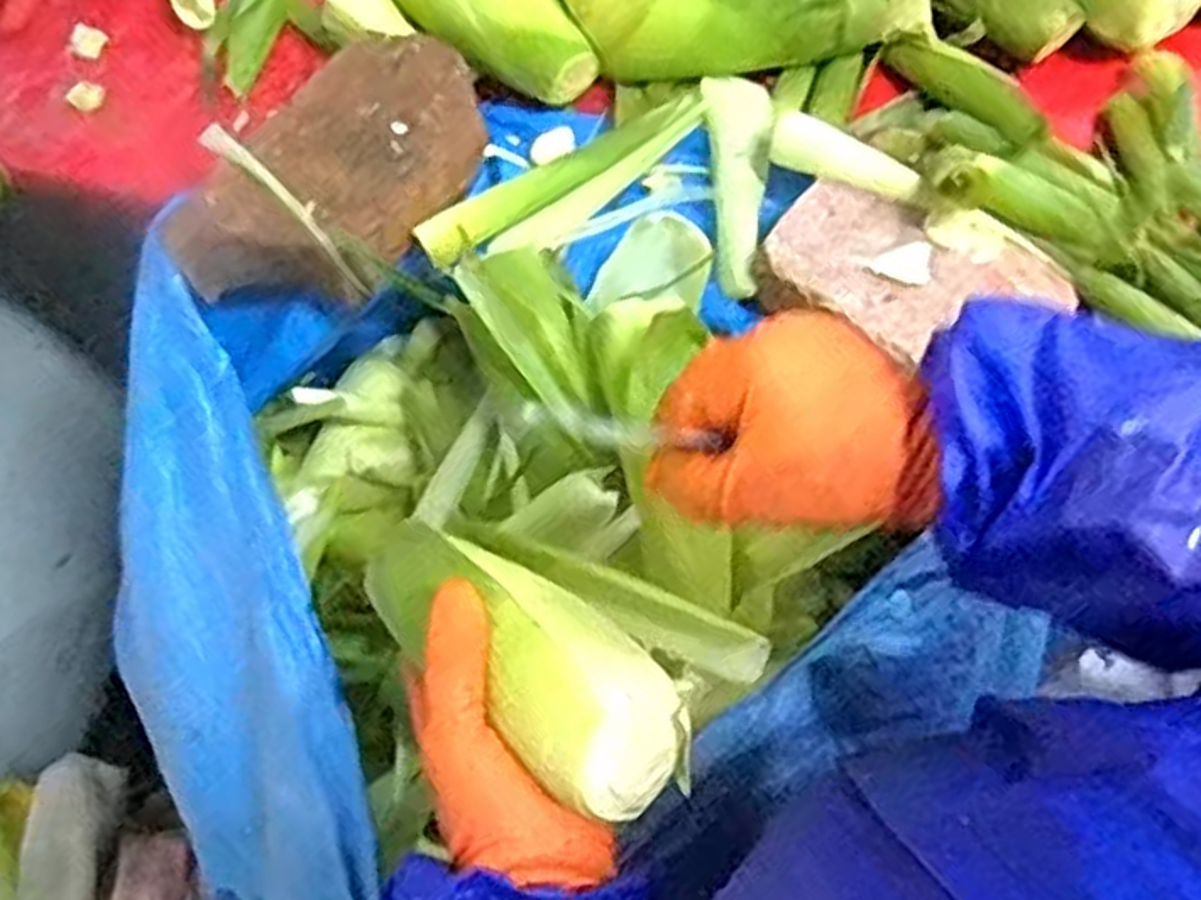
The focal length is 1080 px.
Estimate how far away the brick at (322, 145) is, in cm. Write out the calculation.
Edges: (209, 302), (458, 54)
Real span ~ 21.7 cm
Span in pixels = sqrt((458 - 209)**2 + (302 - 54)**2) = 351 px
Depth = focal length * real span / span in pixels = 1080 * 21.7 / 351 = 66.8 cm
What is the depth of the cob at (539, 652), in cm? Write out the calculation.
Edges: (391, 530), (665, 788)
Real span ~ 15.8 cm
Span in pixels = sqrt((665 - 391)**2 + (788 - 530)**2) = 376 px
Depth = focal length * real span / span in pixels = 1080 * 15.8 / 376 = 45.4 cm
